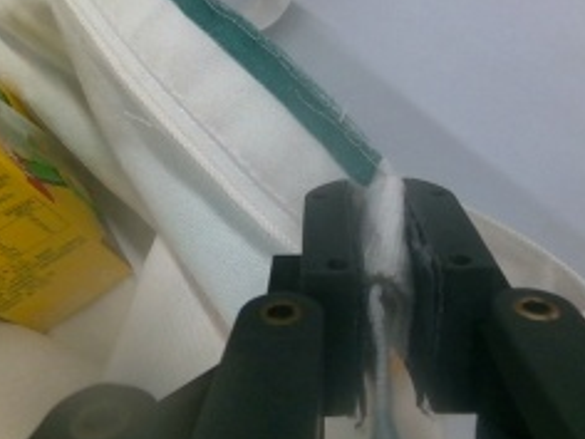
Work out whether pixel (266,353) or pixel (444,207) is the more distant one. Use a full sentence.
Measured from the camera, the farther of pixel (266,353) and pixel (444,207) is pixel (444,207).

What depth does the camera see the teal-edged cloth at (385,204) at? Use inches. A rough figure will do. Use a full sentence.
The picture puts the teal-edged cloth at (385,204) at a depth of 4 inches.

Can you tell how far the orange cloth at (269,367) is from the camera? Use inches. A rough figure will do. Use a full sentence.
This photo doesn't show any orange cloth.

